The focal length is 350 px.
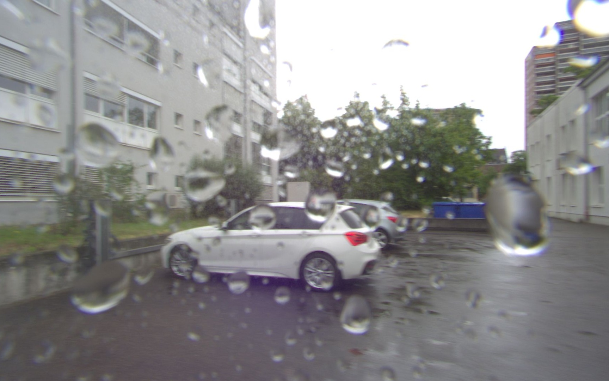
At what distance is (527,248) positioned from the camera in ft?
35.3

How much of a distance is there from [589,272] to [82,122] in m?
15.1

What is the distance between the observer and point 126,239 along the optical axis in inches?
271

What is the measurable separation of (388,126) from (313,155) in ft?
48.1

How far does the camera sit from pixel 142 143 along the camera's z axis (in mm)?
15185

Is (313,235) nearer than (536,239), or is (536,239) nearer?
(313,235)

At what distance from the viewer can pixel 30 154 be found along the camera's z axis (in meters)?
10.3

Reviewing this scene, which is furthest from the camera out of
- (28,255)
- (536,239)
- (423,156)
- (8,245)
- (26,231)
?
(423,156)

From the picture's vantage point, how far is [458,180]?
960 inches

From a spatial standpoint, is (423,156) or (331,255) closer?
(331,255)

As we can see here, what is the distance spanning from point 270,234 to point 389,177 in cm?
1871

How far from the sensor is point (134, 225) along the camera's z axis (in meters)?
10.2

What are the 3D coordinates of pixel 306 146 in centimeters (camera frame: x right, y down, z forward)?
(26, -480, 3965)

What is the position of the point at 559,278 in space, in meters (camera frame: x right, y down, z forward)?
(4.94, 1.64, 6.85)

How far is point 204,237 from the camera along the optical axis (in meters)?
6.32

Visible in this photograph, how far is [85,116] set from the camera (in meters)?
12.2

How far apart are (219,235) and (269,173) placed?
24.5 metres

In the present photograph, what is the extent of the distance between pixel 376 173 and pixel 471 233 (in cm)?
1028

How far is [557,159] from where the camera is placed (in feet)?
91.9

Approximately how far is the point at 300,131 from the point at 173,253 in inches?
1394

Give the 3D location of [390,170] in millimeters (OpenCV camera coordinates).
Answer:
(5907, -1314, 24112)

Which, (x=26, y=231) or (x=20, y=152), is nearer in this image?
(x=26, y=231)

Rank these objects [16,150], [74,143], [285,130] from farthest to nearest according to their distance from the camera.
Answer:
[285,130], [74,143], [16,150]
